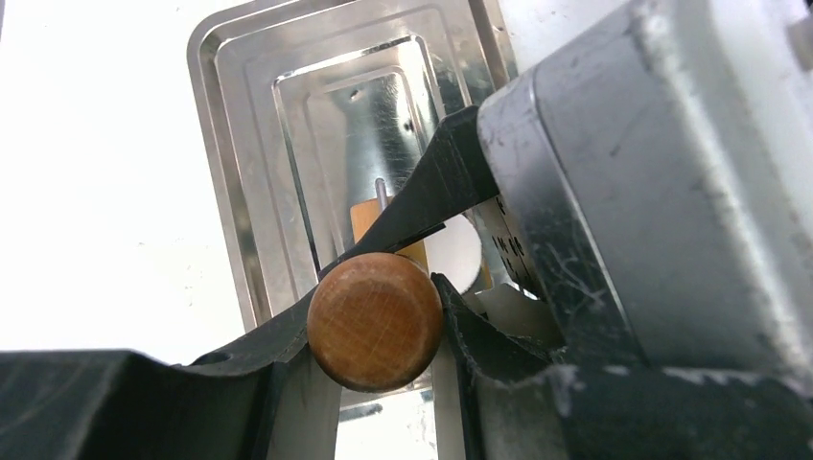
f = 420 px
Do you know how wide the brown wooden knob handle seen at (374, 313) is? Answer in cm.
3.1 centimeters
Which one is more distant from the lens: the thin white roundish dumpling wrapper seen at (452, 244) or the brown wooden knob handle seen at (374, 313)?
the thin white roundish dumpling wrapper
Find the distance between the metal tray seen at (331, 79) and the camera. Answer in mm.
346 millimeters
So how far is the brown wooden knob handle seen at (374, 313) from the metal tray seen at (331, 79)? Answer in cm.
29.8 centimeters
